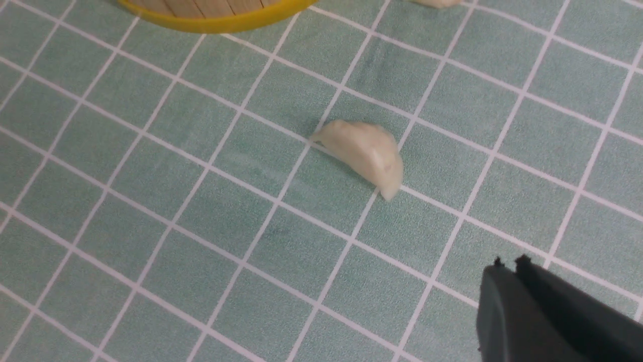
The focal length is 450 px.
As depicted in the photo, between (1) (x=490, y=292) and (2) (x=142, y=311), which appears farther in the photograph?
(2) (x=142, y=311)

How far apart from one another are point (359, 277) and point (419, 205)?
0.052 metres

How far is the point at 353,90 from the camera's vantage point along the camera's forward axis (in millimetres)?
274

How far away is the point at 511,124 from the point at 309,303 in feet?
0.497

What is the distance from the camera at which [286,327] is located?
0.808ft

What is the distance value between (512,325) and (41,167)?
293mm

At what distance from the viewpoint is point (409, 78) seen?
0.892 feet

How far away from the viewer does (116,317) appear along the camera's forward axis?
0.846 ft

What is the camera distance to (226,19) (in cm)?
27.9

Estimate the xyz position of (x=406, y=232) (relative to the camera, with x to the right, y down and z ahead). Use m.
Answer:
(0.042, 0.024, 0.251)

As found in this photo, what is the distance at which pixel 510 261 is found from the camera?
0.243m

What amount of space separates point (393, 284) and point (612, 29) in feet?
0.643

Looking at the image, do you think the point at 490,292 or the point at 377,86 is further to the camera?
the point at 377,86

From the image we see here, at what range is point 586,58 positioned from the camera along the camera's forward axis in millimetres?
264

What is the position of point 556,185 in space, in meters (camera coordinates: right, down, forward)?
(0.123, -0.002, 0.249)

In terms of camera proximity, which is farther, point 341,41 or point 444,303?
point 341,41

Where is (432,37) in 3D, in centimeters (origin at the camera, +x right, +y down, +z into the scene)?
(6.2, -9.2, 27.7)

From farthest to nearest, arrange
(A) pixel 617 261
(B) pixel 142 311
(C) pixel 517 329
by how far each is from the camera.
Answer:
(B) pixel 142 311 → (A) pixel 617 261 → (C) pixel 517 329

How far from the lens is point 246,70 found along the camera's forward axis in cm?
28.4

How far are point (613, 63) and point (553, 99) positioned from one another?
42 mm

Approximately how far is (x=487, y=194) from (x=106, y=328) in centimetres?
22.5

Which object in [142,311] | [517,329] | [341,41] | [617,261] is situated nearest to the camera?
[517,329]

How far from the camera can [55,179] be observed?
0.281 m
